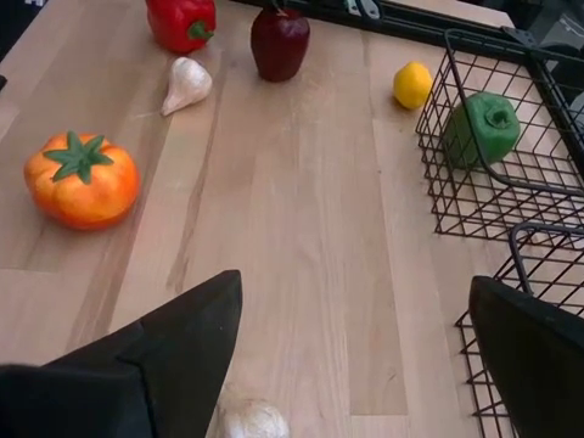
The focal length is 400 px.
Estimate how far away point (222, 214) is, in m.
0.374
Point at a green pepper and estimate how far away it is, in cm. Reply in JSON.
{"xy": [489, 108], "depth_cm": 44.4}
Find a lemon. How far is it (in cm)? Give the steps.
Position in the image: (411, 78)
Edges: (412, 62), (412, 108)
Apparent size = 108 - 62 = 46 px
True size ≈ 5.9 cm
Distance from the camera = focal length * true size / apparent size = 400 * 5.9 / 46 = 51.3 cm
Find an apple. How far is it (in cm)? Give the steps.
Position in the image: (279, 28)
Edges: (251, 36), (304, 52)
Apparent size = sqrt((304 - 251)^2 + (52 - 36)^2) = 55 px
True size ≈ 6.5 cm
Distance from the camera = focal length * true size / apparent size = 400 * 6.5 / 55 = 47.3 cm
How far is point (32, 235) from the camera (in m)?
0.321
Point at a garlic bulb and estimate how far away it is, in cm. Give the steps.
Position in the image: (190, 78)
Edges: (169, 85), (207, 93)
Apparent size = sqrt((207 - 169)^2 + (93 - 85)^2) = 39 px
True size ≈ 4.0 cm
Distance from the camera = focal length * true size / apparent size = 400 * 4.0 / 39 = 41.0 cm
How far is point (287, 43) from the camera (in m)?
0.453
